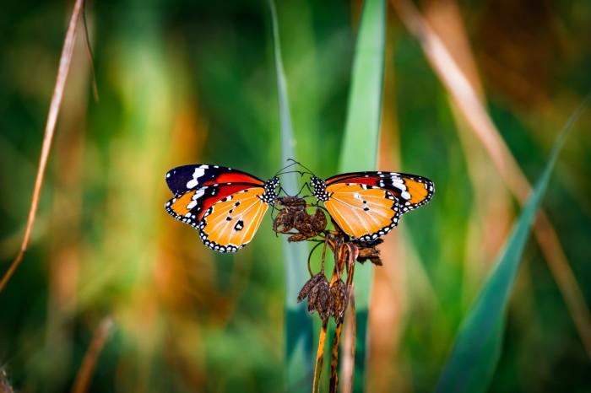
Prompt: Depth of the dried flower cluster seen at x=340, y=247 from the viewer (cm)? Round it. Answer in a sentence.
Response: The z-distance from the camera to the dried flower cluster seen at x=340, y=247 is 30cm.

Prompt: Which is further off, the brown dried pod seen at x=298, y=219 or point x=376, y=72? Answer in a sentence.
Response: Between the brown dried pod seen at x=298, y=219 and point x=376, y=72, the more distant from the lens is point x=376, y=72.

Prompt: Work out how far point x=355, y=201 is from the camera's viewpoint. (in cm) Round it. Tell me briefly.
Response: Point x=355, y=201 has a depth from the camera of 35cm.

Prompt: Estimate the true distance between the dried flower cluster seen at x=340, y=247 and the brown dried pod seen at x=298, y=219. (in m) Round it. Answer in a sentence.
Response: The real-world distance between the dried flower cluster seen at x=340, y=247 and the brown dried pod seen at x=298, y=219 is approximately 0.02m.

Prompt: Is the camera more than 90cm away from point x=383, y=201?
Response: No

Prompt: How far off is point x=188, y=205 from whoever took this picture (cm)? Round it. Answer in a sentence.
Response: Seen from the camera, point x=188, y=205 lies at a depth of 35cm.

